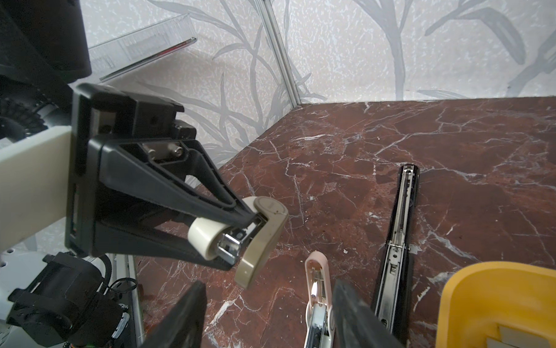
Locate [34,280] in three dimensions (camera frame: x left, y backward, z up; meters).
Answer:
(0.309, -0.244, -0.126)

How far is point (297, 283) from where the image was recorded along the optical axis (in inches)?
11.42

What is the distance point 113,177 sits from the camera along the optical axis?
0.10 metres

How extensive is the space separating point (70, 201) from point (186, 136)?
7.5 centimetres

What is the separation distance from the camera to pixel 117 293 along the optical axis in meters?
0.39

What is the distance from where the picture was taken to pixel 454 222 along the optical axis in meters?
0.28

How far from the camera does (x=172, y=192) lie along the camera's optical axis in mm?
103

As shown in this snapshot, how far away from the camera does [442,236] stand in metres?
0.27

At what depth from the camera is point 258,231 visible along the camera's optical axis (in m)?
0.12

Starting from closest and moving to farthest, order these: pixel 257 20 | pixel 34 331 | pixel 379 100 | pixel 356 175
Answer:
pixel 34 331
pixel 356 175
pixel 379 100
pixel 257 20

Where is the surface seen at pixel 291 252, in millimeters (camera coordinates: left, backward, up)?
(-21, -330, -116)

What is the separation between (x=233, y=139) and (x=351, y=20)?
0.48 metres

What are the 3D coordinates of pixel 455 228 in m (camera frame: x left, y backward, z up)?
(-0.220, -0.269, -0.064)

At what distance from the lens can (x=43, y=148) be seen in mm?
92

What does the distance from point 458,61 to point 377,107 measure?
0.17 m

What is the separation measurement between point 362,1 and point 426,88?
0.826ft

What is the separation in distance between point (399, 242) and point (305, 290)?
0.430ft

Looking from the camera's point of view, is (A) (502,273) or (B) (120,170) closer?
(B) (120,170)

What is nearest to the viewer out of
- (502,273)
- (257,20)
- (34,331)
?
(502,273)

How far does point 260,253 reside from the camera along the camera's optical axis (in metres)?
0.10

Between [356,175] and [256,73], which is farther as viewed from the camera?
[256,73]

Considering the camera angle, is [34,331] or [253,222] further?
[34,331]

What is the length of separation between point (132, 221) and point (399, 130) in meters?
0.50
